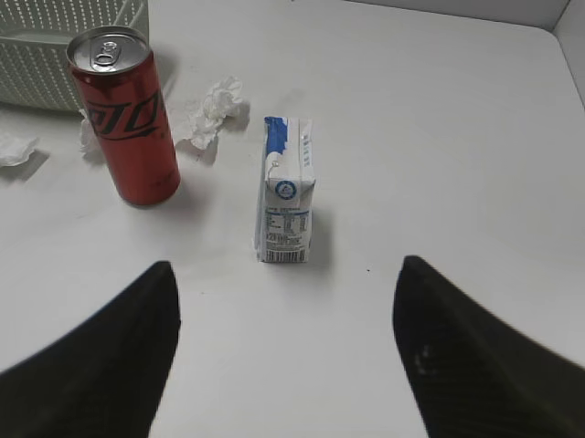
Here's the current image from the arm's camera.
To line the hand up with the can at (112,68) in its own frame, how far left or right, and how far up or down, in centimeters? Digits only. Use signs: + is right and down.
(-10.8, -3.2)
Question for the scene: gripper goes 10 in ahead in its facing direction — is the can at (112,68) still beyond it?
no
